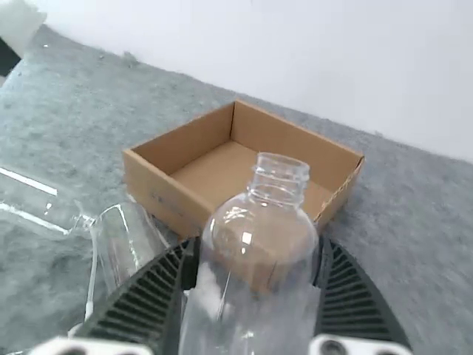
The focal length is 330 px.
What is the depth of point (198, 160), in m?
0.36
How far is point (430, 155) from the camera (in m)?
0.43
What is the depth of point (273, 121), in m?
0.35
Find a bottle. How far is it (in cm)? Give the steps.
Location: (248, 299)
Opposite edges: (200, 252), (312, 259)
Size in pixels = √((312 - 200)² + (259 - 252)²) = 112 px
Physical size ≈ 4.2 cm
Depth = focal length · physical size / size in pixels = 330 · 4.2 / 112 = 12.4 cm
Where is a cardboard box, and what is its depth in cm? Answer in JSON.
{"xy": [181, 174], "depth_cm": 34.4}
